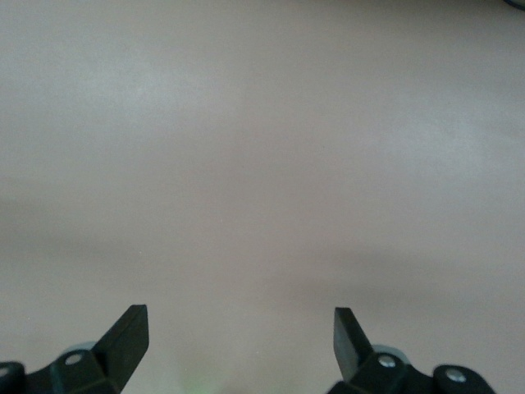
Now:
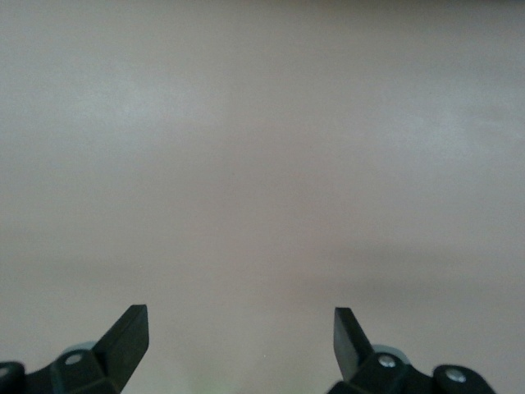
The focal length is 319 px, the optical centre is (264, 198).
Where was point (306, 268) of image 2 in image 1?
[307, 267]
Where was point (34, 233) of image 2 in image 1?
[34, 209]
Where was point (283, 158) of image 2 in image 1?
[295, 155]
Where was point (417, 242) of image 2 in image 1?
[421, 251]
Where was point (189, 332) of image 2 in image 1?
[183, 322]
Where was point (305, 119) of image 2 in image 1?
[321, 117]
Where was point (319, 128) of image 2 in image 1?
[334, 128]
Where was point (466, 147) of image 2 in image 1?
[478, 160]
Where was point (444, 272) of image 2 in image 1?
[444, 283]
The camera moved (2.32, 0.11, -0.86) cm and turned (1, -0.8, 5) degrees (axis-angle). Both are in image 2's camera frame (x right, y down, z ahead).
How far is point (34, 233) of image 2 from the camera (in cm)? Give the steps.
Match in image 1: (34, 209)
Lens distortion: small
Without the rotation = (34, 209) rotated by (-1, 0.8, -5) degrees = (42, 234)
Shift in x = 42 - 34 = 8 px, too small to triangulate
Estimated depth ≈ 61.6 cm
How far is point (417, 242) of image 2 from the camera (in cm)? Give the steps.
Match in image 1: (421, 251)
Lens distortion: small
Without the rotation = (421, 251) rotated by (-1, 0.8, -5) degrees = (431, 243)
Shift in x = 431 - 417 = 14 px
Pixels from centre = 431 - 264 = 167 px
Depth = (focal length × move right - pixels from centre × move ahead) / shift = (319 × 2.32 - 167 × (-0.86)) / 14 = (740.08 - (-143.62)) / 14 = 883.7 / 14 = 63.1 cm
